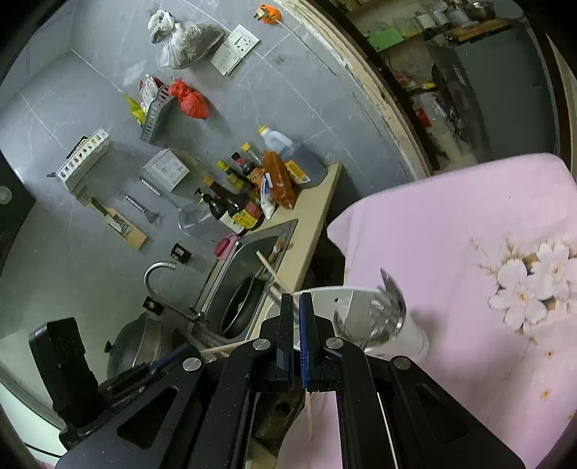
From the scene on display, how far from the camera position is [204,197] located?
0.803 metres

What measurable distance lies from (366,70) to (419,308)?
568 millimetres

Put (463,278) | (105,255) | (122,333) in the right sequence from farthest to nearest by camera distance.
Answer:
(105,255) > (122,333) > (463,278)

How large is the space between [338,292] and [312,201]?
1.471 feet

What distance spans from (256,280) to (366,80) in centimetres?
65.6

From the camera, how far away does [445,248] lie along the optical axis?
282 millimetres

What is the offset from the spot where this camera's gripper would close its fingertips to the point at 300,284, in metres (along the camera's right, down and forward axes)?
(0.023, 0.054, 0.360)

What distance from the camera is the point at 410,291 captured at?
291 millimetres

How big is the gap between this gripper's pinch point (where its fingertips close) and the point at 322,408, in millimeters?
256

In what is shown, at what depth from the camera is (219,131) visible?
743 millimetres

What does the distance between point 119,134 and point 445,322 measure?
1.173m

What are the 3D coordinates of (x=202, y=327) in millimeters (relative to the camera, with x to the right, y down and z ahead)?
(-297, 284, 673)

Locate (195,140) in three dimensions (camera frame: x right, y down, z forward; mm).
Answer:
(-402, -440, 817)

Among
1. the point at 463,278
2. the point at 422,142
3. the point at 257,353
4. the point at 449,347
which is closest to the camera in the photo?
the point at 257,353

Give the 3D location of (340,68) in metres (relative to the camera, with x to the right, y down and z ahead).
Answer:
(0.131, -0.456, 0.435)

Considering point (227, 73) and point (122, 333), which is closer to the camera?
point (122, 333)

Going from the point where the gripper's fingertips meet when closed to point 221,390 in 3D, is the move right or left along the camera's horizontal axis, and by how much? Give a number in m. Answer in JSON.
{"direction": "left", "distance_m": 0.022}

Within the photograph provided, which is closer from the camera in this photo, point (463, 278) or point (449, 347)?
point (449, 347)

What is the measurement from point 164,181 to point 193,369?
2.894ft

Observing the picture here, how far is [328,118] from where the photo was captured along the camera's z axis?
577mm

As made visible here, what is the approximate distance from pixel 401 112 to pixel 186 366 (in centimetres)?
73.8

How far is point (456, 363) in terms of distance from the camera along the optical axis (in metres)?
0.182

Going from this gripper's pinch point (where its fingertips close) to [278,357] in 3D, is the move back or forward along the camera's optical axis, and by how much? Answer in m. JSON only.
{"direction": "back", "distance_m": 0.055}

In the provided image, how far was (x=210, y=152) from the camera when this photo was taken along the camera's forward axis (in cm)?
85.5

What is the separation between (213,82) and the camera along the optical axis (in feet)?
1.829

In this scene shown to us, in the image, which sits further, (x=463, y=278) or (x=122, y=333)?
(x=122, y=333)

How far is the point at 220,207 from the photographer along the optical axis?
81.6cm
